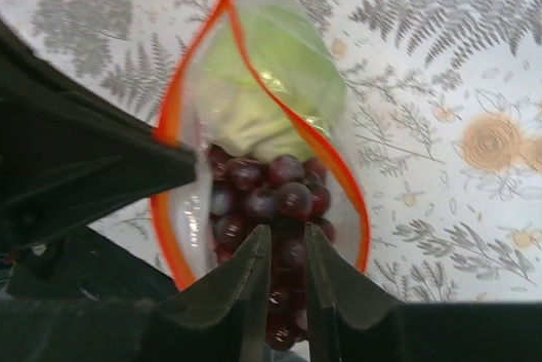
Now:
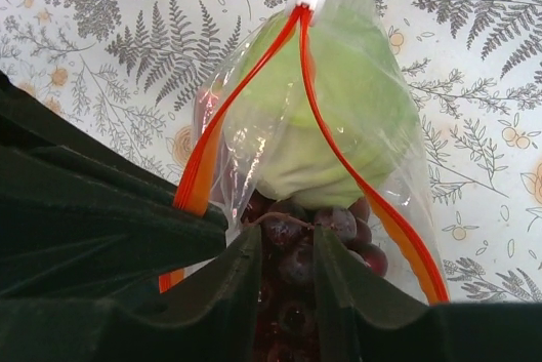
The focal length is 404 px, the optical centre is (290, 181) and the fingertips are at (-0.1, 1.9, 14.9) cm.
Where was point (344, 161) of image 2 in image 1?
[284, 110]
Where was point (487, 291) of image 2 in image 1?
[439, 246]
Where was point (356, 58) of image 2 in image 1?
[285, 34]
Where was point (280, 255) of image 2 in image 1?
[243, 195]
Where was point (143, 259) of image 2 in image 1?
[134, 181]
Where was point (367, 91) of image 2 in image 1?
[299, 60]
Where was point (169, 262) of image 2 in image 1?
[153, 184]
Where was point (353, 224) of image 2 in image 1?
[300, 166]
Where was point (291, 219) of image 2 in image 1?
[250, 165]
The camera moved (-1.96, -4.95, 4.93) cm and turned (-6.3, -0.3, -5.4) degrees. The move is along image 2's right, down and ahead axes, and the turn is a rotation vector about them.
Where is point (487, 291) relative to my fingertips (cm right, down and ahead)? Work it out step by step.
Same point in image 1: (439, 246)
Lens distortion: small
Without the rotation = (439, 246) rotated by (6.3, 0.3, 5.4) degrees = (435, 215)
Disparity in y = 215 - 291 = -76 px
Pixels from centre = 215 - 181 = 34 px
Depth = (focal length × move down - pixels from centre × move ahead) / disparity = (404 × (-4.95) - 34 × 4.93) / (-76) = (-1999.8 - 167.62) / (-76) = -2167.42 / (-76) = 28.5 cm
Right of the camera ≈ 14.1 cm
Down from the camera ≈ 7.9 cm
Offset = (right, down, depth) - fingertips = (14.1, 7.9, 28.5) - (-0.1, 1.9, 14.9) = (14.2, 6.0, 13.6) cm
Would the fingertips close on that exact spot? no
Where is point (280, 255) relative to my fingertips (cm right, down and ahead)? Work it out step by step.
Same point in image 1: (243, 195)
Lens distortion: small
Without the rotation = (243, 195) rotated by (6.3, 0.3, 5.4) degrees = (246, 146)
Disparity in y = 146 - 255 = -109 px
Pixels from centre = 146 - 181 = -35 px
Depth = (focal length × move down - pixels from centre × move ahead) / disparity = (404 × (-4.95) - (-35) × 4.93) / (-109) = (-1999.8 - (-172.55)) / (-109) = -1827.25 / (-109) = 16.8 cm
Right of the camera = (x - centre x) × depth / focal length = (280 - 290) × 16.8 / 404 = -0.4 cm
Down from the camera = (y - centre y) × depth / focal length = (255 - 181) × 16.8 / 404 = 3.1 cm
Offset = (right, down, depth) - fingertips = (-0.4, 3.1, 16.8) - (-0.1, 1.9, 14.9) = (-0.3, 1.2, 1.9) cm
Would the fingertips close on that exact spot? no
